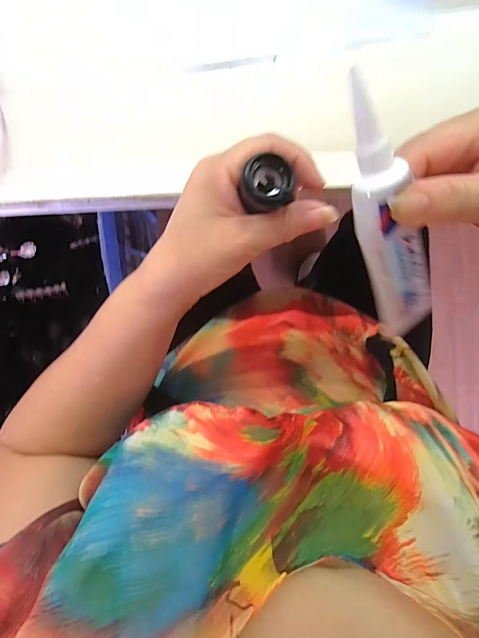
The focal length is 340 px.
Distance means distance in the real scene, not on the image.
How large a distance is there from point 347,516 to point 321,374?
0.109 metres

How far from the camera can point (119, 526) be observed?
186mm

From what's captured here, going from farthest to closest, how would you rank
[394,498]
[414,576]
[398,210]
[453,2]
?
[453,2], [394,498], [414,576], [398,210]

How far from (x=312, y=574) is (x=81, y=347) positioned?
20.0 centimetres

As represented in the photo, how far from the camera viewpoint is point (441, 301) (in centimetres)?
101.4

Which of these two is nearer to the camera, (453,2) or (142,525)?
(142,525)

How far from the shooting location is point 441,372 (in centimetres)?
104.1

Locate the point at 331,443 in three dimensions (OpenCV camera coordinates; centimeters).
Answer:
(5.9, 7.9, 22.2)

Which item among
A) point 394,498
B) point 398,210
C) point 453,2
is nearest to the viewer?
point 398,210

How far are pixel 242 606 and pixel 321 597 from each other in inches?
1.70

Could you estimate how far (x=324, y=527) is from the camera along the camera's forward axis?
20.6 cm

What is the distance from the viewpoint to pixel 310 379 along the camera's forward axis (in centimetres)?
29.0

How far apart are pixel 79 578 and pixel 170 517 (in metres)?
0.047

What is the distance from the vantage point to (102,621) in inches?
6.25

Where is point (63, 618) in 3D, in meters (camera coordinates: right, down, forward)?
(-0.077, 0.132, 0.159)

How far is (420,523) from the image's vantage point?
0.624ft

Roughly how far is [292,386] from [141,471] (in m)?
0.135

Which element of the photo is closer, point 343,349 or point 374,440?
point 374,440

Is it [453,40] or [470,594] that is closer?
[470,594]

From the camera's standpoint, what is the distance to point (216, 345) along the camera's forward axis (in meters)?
0.367

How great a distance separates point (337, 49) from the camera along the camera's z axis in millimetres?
270

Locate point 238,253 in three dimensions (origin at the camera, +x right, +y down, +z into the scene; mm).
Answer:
(0, -37, 192)

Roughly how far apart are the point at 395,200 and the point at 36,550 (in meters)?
0.254
